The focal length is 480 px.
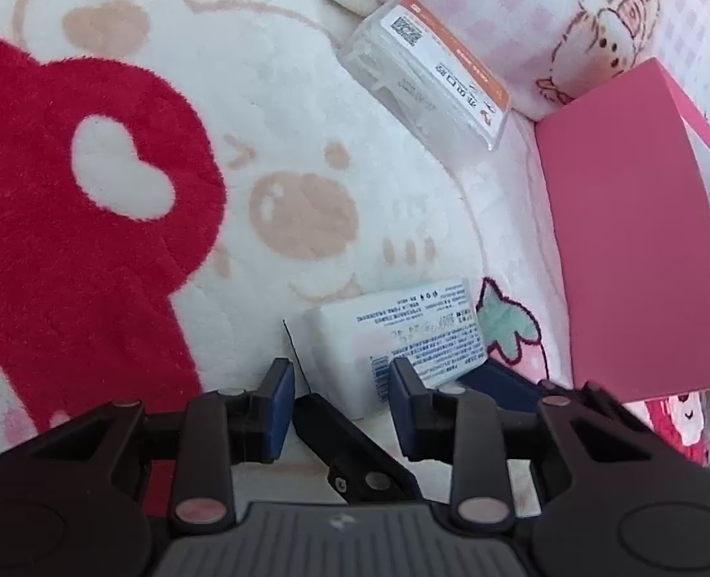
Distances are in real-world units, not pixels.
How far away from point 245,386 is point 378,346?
4.6 cm

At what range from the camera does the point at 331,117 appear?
20.3 centimetres

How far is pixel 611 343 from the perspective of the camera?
0.255m

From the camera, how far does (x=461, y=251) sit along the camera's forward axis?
234 mm

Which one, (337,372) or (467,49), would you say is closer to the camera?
(337,372)

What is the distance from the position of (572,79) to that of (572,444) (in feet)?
0.971

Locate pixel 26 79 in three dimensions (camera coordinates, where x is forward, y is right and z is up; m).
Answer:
(0.122, -0.110, 0.068)

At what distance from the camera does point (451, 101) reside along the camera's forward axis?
0.211 metres

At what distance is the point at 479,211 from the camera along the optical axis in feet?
0.821

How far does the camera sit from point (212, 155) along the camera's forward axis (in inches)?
6.49

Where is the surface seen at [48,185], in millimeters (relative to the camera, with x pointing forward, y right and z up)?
(125, -94, 31)

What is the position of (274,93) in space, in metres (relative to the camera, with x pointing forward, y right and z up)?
(0.186, -0.033, 0.080)

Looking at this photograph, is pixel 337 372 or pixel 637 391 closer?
pixel 337 372

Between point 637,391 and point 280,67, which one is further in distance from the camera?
point 637,391

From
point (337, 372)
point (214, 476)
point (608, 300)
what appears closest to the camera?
point (214, 476)

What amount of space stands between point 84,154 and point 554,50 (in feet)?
0.905

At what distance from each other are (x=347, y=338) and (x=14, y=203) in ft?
0.373

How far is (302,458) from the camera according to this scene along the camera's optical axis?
0.158 metres

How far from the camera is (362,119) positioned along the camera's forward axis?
214 mm

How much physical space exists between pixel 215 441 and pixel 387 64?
0.186m

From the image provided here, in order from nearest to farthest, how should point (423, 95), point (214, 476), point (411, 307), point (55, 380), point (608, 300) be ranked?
1. point (214, 476)
2. point (55, 380)
3. point (411, 307)
4. point (423, 95)
5. point (608, 300)

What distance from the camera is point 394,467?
0.438 ft

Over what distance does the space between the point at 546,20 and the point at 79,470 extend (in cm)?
30.7
